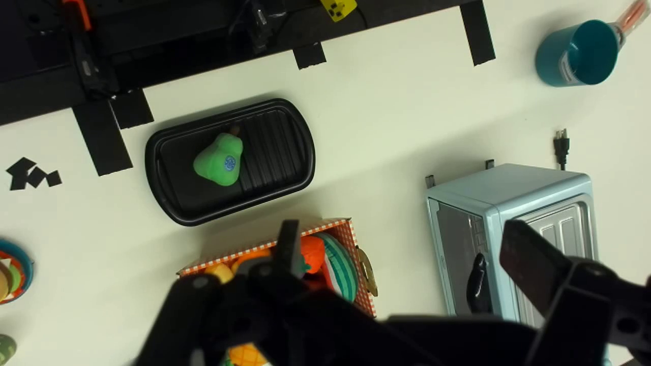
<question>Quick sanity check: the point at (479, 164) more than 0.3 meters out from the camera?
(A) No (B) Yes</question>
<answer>B</answer>
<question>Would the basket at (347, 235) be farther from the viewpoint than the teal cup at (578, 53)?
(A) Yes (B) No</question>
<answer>B</answer>
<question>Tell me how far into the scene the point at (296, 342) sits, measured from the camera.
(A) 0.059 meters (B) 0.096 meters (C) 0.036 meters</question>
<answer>B</answer>
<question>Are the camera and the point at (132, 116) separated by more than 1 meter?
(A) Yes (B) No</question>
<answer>B</answer>
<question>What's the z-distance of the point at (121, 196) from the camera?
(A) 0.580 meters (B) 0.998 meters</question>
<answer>A</answer>
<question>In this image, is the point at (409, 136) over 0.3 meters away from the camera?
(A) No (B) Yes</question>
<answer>B</answer>
